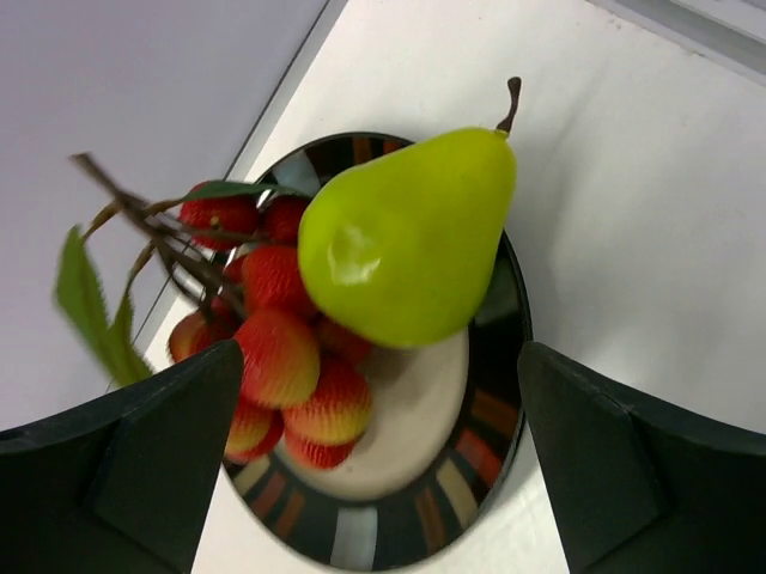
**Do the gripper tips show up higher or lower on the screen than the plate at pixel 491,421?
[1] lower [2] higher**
2

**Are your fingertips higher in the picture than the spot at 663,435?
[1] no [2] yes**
2

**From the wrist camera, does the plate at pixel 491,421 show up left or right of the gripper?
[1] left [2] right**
2

